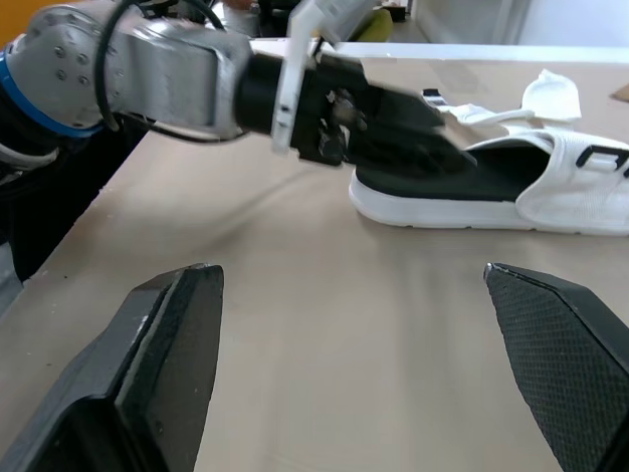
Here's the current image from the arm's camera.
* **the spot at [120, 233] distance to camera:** 28.0 centimetres
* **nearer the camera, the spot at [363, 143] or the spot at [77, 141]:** the spot at [363, 143]
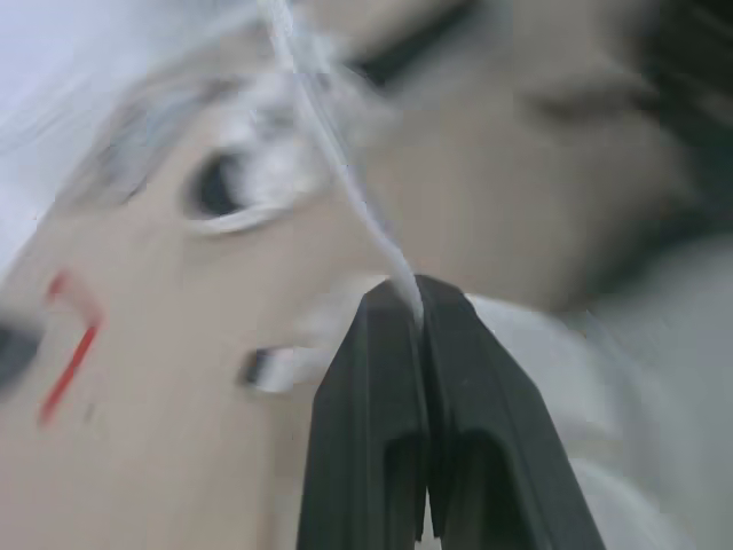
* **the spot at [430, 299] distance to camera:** 7.8 centimetres
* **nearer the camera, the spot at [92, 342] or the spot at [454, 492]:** the spot at [454, 492]
